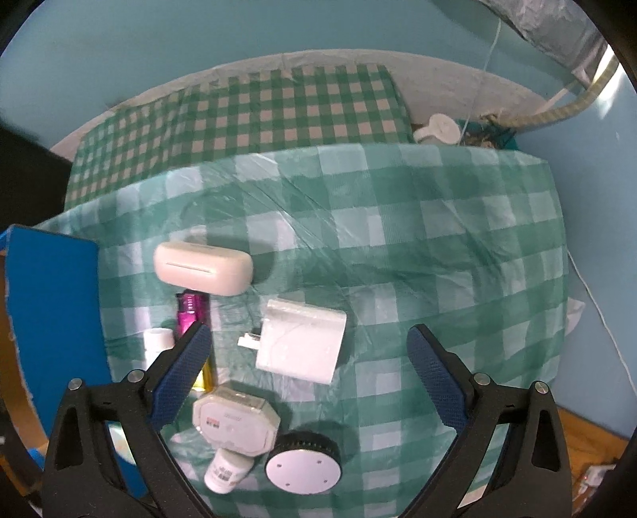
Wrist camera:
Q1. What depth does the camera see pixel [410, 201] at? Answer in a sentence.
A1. I'd estimate 0.17 meters.

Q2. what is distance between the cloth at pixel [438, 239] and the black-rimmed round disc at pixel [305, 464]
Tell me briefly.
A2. approx 0.20 meters

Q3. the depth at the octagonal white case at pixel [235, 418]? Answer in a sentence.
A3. That's 0.15 meters.

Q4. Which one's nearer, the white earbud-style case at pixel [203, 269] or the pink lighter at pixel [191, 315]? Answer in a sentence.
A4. The white earbud-style case is closer to the camera.

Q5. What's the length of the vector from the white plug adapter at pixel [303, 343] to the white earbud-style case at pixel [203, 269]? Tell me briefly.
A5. Just about 0.08 meters.

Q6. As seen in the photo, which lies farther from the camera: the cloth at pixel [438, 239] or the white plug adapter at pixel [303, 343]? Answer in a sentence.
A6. The cloth is the more distant one.

